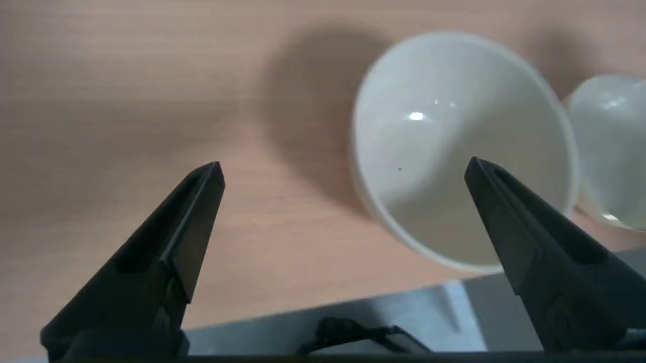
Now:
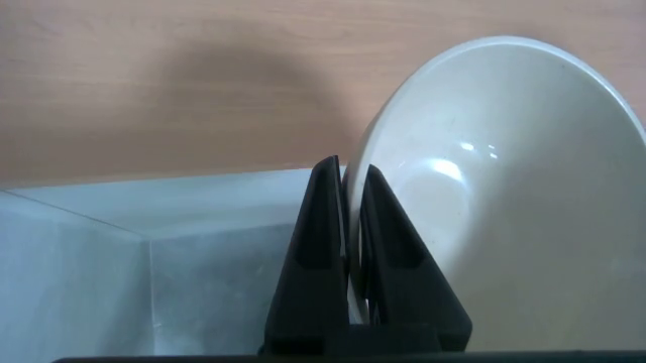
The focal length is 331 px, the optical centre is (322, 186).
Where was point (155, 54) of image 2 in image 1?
[145, 198]
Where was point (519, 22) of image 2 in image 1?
[565, 108]
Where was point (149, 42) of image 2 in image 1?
[137, 184]
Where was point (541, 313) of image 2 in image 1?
out of view
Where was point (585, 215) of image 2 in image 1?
out of view
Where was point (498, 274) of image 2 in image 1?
out of view
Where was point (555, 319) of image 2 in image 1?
out of view
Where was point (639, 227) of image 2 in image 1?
out of view
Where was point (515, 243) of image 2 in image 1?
out of view
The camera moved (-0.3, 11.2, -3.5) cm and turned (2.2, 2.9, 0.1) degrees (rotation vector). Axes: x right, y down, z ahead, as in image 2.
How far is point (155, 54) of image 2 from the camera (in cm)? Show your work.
In image 1: (145, 198)
Lens distortion: small
Corrected for the turn = (145, 198) rotated by (-2.2, -2.9, -0.1) degrees = (122, 212)
Disparity in y = 212 - 54 = 158 px
Pixels from centre = 212 - 186 = 26 px
Depth = (focal length · move down - pixels from centre · move ahead) / disparity = (331 · 11.2 - 26 · (-3.5)) / 158 = (3707.2 - (-91)) / 158 = 3798.2 / 158 = 24.0 cm
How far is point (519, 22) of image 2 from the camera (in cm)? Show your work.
In image 1: (565, 108)
Lens distortion: small
Corrected for the turn = (565, 108) rotated by (-2.2, -2.9, -0.1) degrees = (538, 123)
Disparity in y = 123 - 22 = 101 px
Pixels from centre = 123 - 186 = -63 px
Depth = (focal length · move down - pixels from centre · move ahead) / disparity = (331 · 11.2 - (-63) · (-3.5)) / 101 = (3707.2 - 220.5) / 101 = 3486.7 / 101 = 34.5 cm
